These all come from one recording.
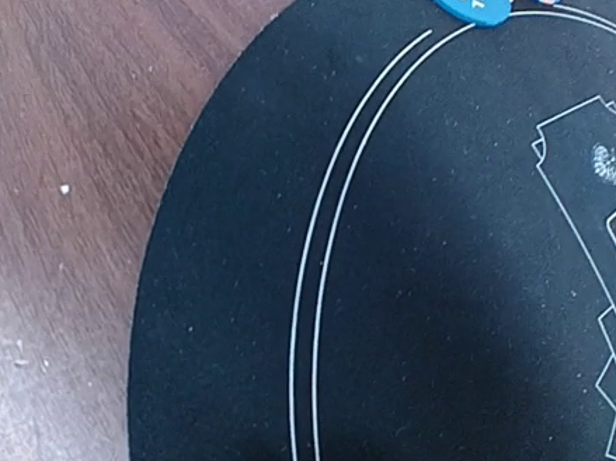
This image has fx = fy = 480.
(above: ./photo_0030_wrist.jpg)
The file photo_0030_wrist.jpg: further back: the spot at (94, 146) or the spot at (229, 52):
spot at (229, 52)
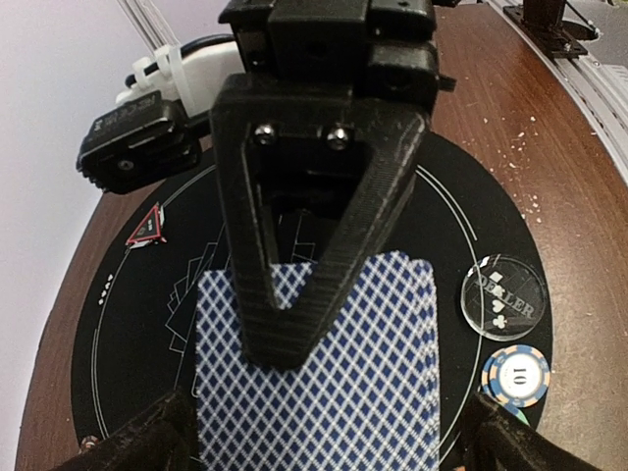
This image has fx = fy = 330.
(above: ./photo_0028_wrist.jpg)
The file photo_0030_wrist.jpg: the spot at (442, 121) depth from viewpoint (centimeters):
17.0
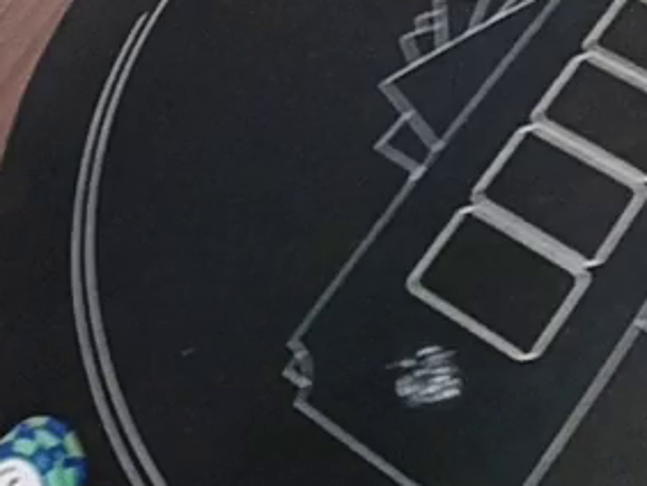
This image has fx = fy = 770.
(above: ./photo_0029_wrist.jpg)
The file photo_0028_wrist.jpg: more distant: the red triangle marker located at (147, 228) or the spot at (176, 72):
red triangle marker located at (147, 228)
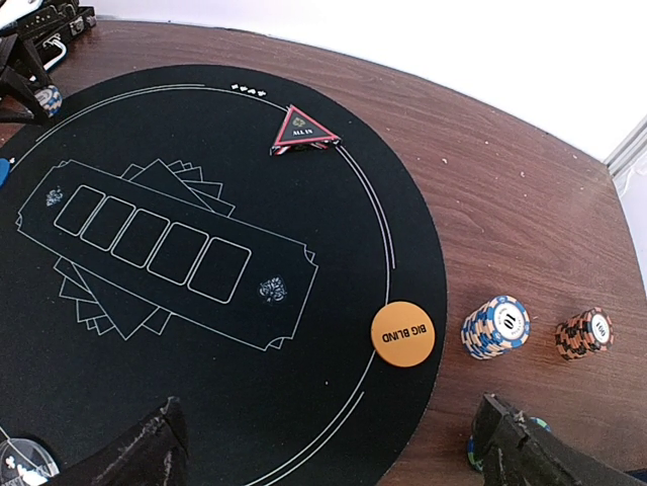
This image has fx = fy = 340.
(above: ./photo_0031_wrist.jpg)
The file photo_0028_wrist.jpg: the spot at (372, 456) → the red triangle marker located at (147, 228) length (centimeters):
36.4
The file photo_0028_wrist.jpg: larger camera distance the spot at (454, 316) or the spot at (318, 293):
spot at (454, 316)
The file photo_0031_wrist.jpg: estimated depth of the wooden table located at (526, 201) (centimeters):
34.1
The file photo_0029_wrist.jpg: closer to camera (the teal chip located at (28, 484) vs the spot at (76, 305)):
teal chip located at (28, 484)
